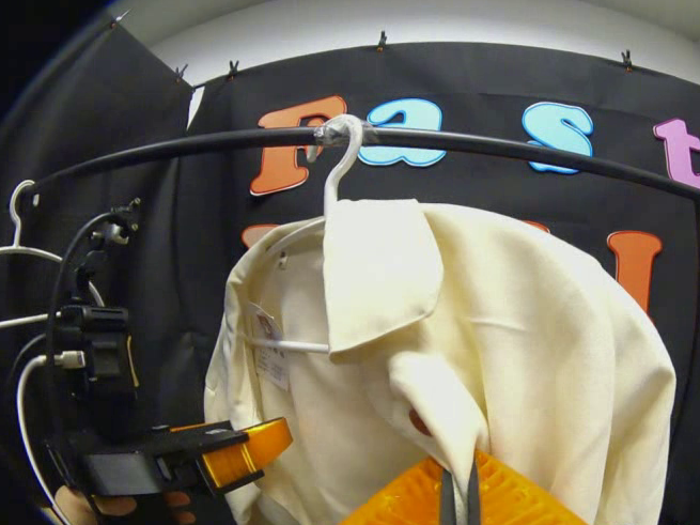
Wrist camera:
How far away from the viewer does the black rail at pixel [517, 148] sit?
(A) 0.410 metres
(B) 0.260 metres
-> B
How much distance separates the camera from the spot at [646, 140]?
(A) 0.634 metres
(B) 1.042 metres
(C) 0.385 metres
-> A
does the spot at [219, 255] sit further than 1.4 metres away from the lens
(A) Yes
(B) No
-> B
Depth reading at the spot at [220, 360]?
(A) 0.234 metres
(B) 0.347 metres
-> B
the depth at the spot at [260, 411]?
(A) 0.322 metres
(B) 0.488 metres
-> A
